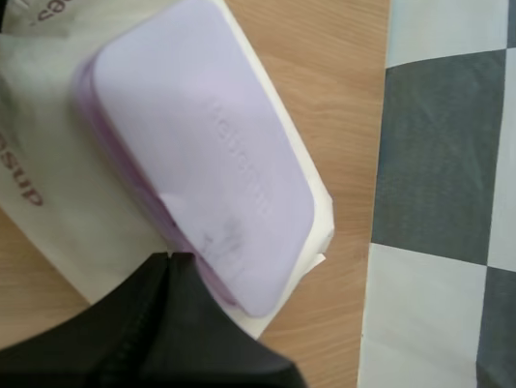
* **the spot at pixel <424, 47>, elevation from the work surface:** 32 millimetres.
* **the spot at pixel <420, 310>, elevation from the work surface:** 44 millimetres.
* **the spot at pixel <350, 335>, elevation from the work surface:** 0 millimetres.
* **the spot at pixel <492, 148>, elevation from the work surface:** 81 millimetres.
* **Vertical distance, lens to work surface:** 194 millimetres.
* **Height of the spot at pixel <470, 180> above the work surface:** 70 millimetres.
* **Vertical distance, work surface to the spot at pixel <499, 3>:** 81 millimetres.
